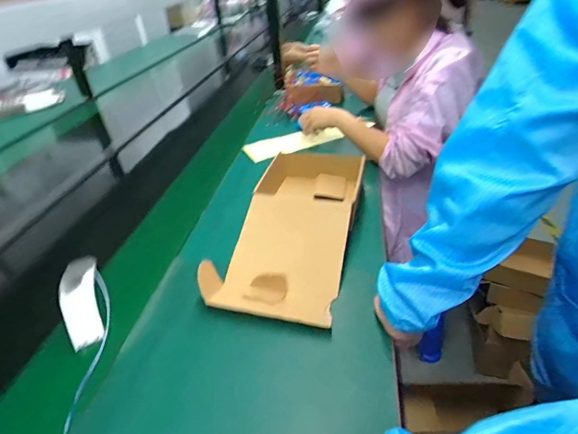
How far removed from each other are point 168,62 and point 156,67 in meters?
0.08

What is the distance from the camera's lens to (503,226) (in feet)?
1.46

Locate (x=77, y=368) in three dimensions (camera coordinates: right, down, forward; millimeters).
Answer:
(-315, 226, 553)

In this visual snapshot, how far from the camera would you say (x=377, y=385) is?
1.680ft

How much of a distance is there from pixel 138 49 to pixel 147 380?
7.891 feet

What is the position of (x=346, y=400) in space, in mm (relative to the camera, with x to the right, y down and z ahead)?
(81, 259, 524)

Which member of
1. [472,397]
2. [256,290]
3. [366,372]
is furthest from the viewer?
[472,397]

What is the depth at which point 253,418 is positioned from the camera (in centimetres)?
53.7

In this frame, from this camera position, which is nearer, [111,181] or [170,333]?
[170,333]

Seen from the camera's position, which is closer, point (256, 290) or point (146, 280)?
point (256, 290)

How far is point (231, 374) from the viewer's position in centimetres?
55.1

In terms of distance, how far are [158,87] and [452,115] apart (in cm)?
229.2

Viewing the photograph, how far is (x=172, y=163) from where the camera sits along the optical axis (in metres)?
2.02

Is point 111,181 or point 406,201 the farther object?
point 111,181

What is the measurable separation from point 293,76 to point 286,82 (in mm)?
70

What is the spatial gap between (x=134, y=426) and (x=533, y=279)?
1.13 m

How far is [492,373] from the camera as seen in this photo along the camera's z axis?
1.22 metres

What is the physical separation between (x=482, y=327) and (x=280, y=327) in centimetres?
88.4

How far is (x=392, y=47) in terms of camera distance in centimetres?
94.0

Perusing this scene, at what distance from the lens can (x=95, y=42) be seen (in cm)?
209.6

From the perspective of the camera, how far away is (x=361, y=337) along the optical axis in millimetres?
533

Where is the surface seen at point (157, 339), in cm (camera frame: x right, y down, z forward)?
(-19.3, 18.1, 54.5)

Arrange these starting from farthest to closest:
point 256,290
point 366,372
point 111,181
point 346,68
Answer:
point 111,181 → point 346,68 → point 256,290 → point 366,372
